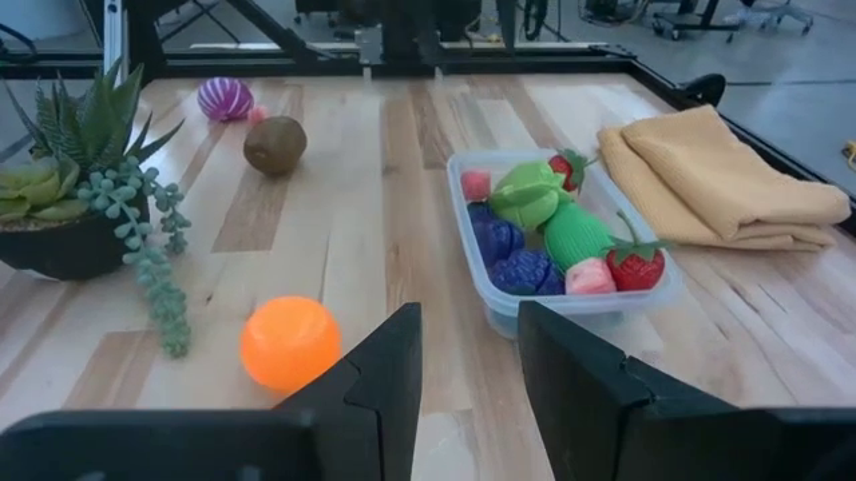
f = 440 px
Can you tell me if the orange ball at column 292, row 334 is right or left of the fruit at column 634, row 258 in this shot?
left

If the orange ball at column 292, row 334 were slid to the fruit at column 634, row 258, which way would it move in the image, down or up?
up

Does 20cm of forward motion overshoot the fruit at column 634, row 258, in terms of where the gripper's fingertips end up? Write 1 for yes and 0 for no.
1

